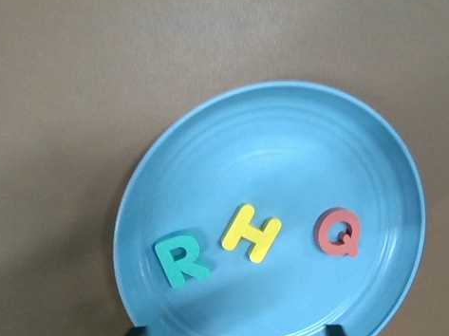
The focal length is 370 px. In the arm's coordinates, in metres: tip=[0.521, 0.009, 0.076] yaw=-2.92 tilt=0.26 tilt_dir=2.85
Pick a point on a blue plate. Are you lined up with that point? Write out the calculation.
Blue plate: pixel (388, 153)
Going straight down, the gripper lands at: (215, 265)
Error right in the image ≈ 0.112 m
Error up in the image ≈ 0.070 m
Image right, in the arm's axes = (cos(yaw), sin(yaw)) = (cos(-2.92), sin(-2.92)) = (-0.976, -0.220)
Image up, in the arm's axes = (-sin(yaw), cos(yaw)) = (0.220, -0.976)
Move = error right × image right + error up × image up = 0.112 × (-0.976, -0.220) + 0.070 × (0.220, -0.976) = (-0.094, -0.093) m
Goal = tip + move = (0.521, 0.009) + (-0.094, -0.093) = (0.427, -0.084) m
Distance to move = √((-0.094)² + (-0.093)²) = 0.132 m
Lined up (within 0.02 m)? 0.132 ≥ 0.02, so no
